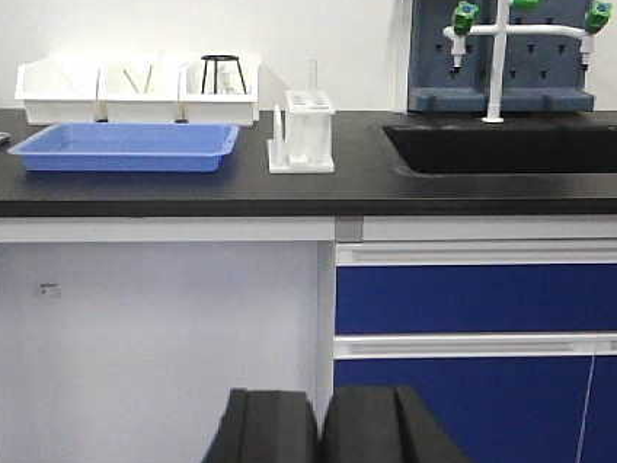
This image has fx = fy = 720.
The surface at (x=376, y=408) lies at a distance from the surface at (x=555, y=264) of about 98.8 cm.
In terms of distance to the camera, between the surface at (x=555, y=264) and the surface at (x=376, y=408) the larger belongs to the surface at (x=555, y=264).
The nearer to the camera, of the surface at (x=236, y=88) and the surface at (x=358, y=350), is the surface at (x=358, y=350).
